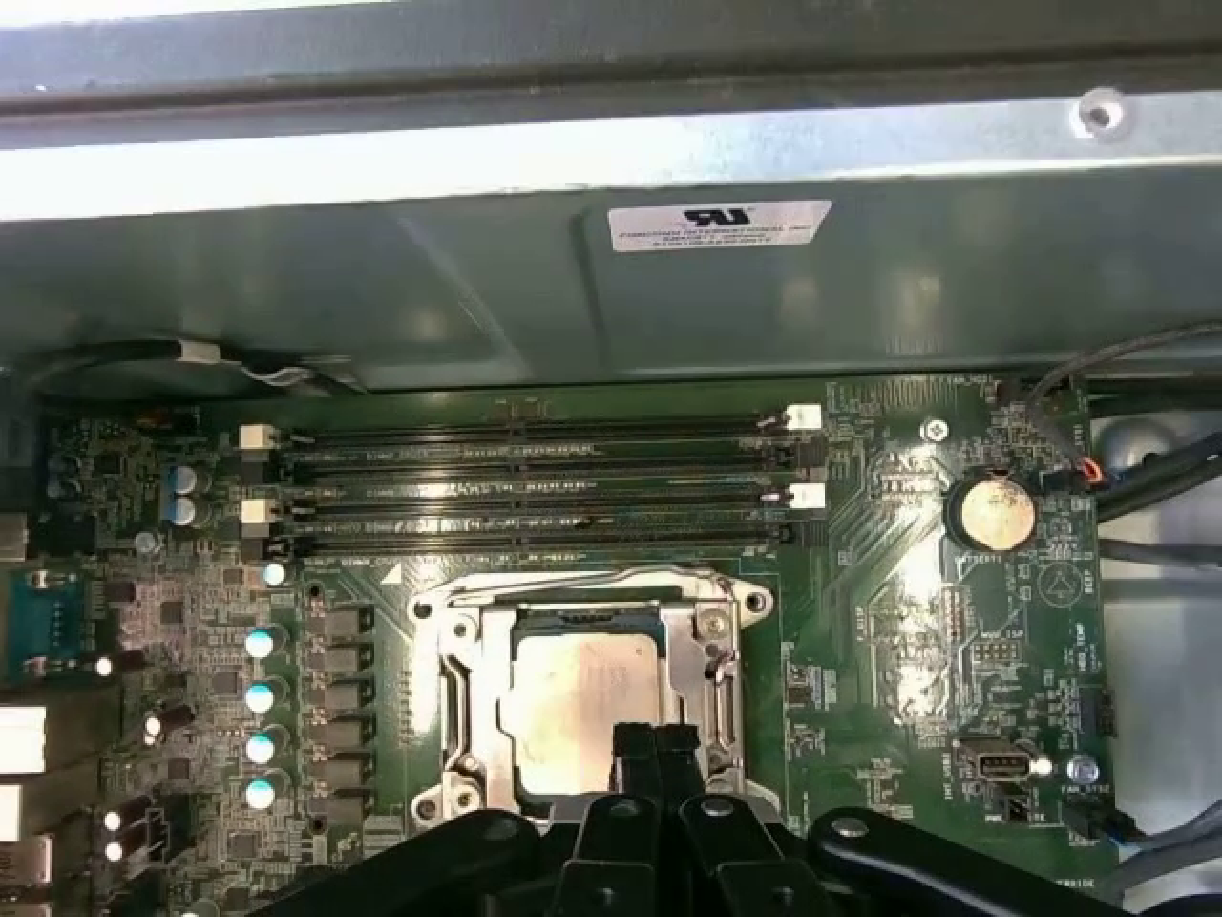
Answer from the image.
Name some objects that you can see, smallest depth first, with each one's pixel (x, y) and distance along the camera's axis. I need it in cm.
1. cylindrical capacitor: [161, 723], 20.6 cm
2. cylindrical capacitor: [268, 788], 20.7 cm
3. cylindrical capacitor: [262, 696], 20.9 cm
4. cylindrical capacitor: [266, 640], 21.0 cm
5. cylindrical capacitor: [134, 839], 21.0 cm
6. green motherboard: [928, 654], 21.0 cm
7. cylindrical capacitor: [130, 812], 21.0 cm
8. cylindrical capacitor: [273, 740], 21.0 cm
9. black cable: [1037, 413], 21.1 cm
10. cylindrical capacitor: [273, 574], 21.1 cm
11. cylindrical capacitor: [123, 661], 21.3 cm
12. cylindrical capacitor: [184, 480], 21.3 cm
13. black memory slot: [663, 428], 21.5 cm
14. black cable: [1112, 509], 22.0 cm
15. black cable: [1112, 549], 22.1 cm

